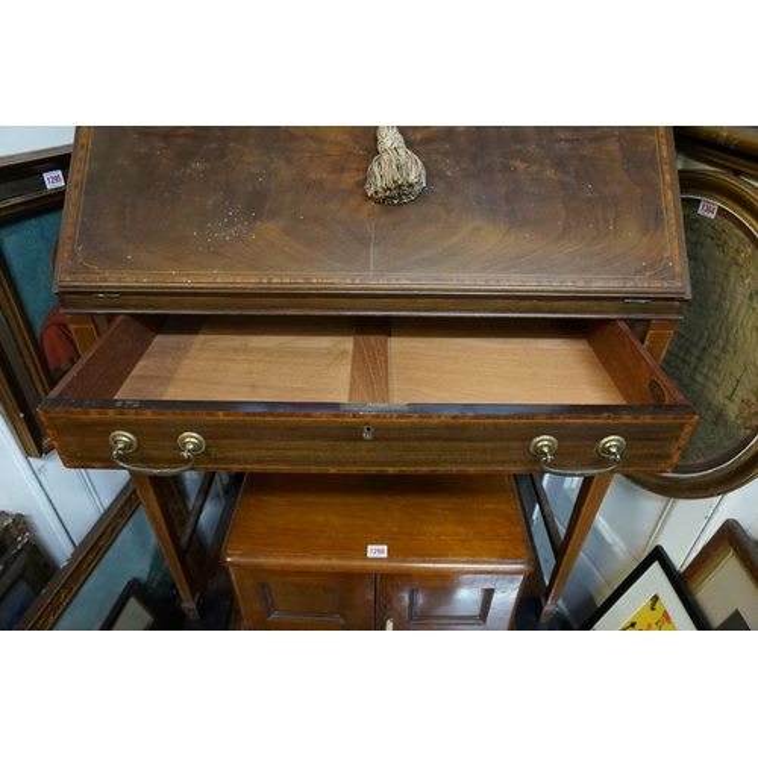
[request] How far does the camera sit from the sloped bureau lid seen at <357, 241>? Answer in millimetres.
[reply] It's roughly 784 millimetres from the lens.
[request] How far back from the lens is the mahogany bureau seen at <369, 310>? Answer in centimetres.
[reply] Estimated at 78.2 centimetres.
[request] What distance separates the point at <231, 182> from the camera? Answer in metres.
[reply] About 0.809 metres.
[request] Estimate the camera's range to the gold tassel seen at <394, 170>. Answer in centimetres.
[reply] Roughly 77.2 centimetres from the viewpoint.
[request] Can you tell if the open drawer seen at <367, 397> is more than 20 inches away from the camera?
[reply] Yes.
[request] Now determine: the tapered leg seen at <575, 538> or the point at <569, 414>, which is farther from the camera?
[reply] I'd go with the tapered leg seen at <575, 538>.
